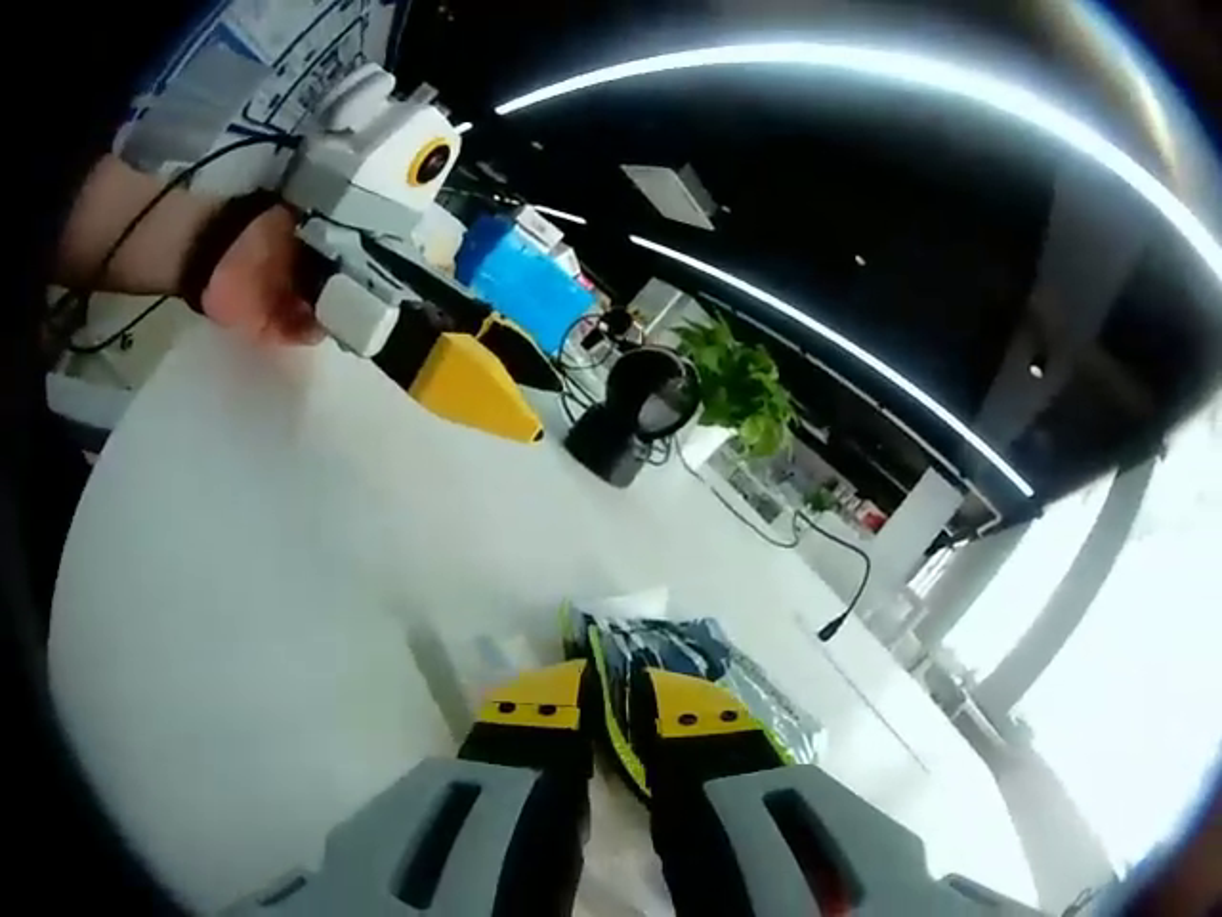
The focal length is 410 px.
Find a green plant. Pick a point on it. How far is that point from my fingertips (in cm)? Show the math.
Where the fingertips would meet: at (669, 636), depth ≈ 12.8 cm
Green plant: at (736, 373), depth ≈ 80.6 cm
Forward = object depth - fingertip depth = 80.6 - 12.8 = 67.8 cm
Right of the fingertips ≈ 19.6 cm
Down from the fingertips ≈ -25.8 cm
Distance = √(forward² + right² + down²) = √(67.8² + 19.6² + (-25.8)²) = 75.1 cm
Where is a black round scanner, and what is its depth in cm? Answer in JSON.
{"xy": [615, 409], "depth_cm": 37.1}
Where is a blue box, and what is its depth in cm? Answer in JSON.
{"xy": [526, 283], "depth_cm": 55.6}
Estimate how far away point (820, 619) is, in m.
0.531
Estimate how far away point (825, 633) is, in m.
0.436
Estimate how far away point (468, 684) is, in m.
0.110
